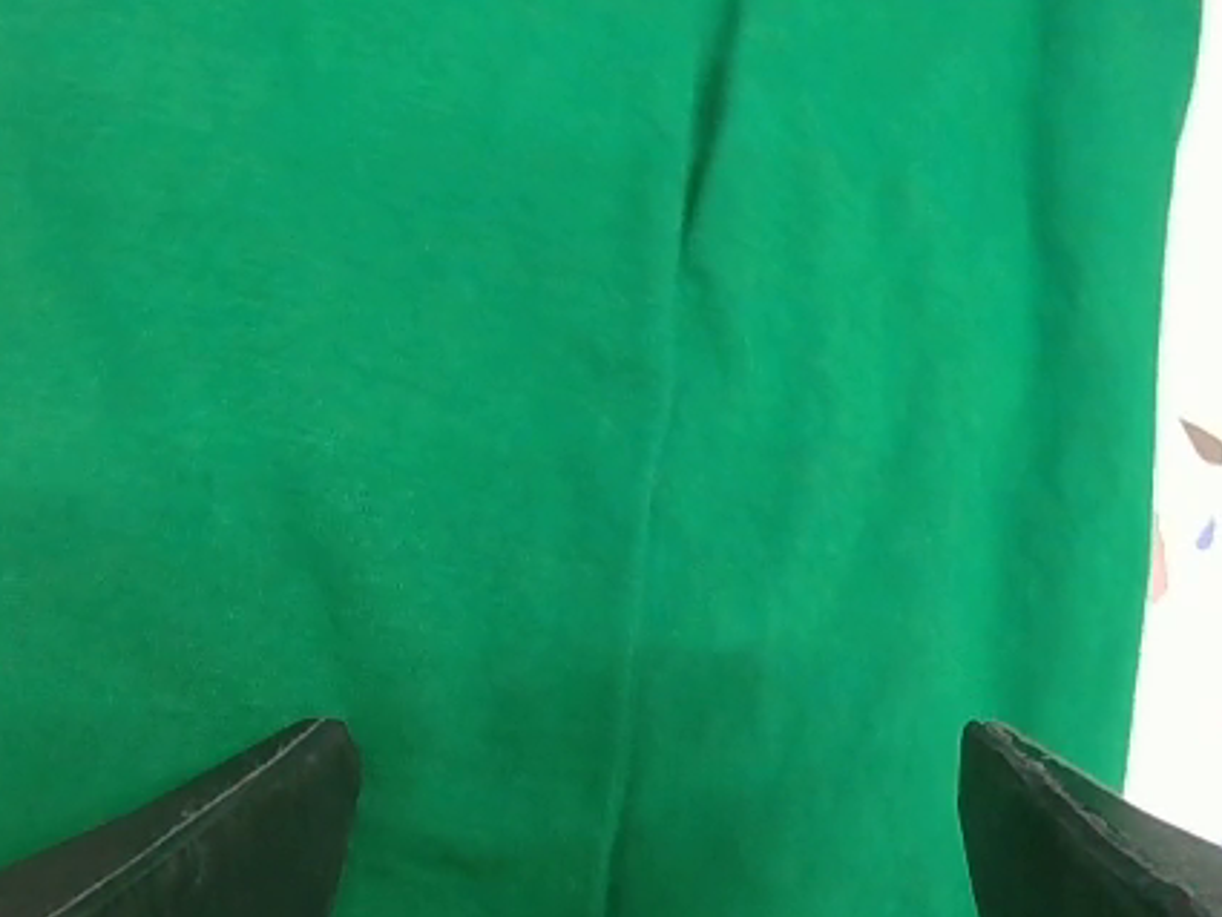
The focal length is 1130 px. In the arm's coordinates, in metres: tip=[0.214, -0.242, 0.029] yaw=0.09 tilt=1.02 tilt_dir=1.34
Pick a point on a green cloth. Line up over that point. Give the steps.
Green cloth: pixel (550, 329)
Spot straight below the gripper: (595, 746)
Offset right in the picture ≈ -0.007 m
Offset up in the picture ≈ 0.062 m
Picture right, in the arm's axes = (cos(yaw), sin(yaw)) = (cos(0.09), sin(0.09)) = (0.996, 0.090)
Picture up, in the arm's axes = (-sin(yaw), cos(yaw)) = (-0.090, 0.996)
Move = offset right × picture right + offset up × picture up = -0.007 × (0.996, 0.090) + 0.062 × (-0.090, 0.996) = (-0.013, 0.061) m
Target = tip + move = (0.214, -0.242) + (-0.013, 0.061) = (0.201, -0.181) m
Length of the move = √((-0.013)² + 0.061²) = 0.062 m
Already lined up (within 0.02 m)? 0.062 ≥ 0.02, so no
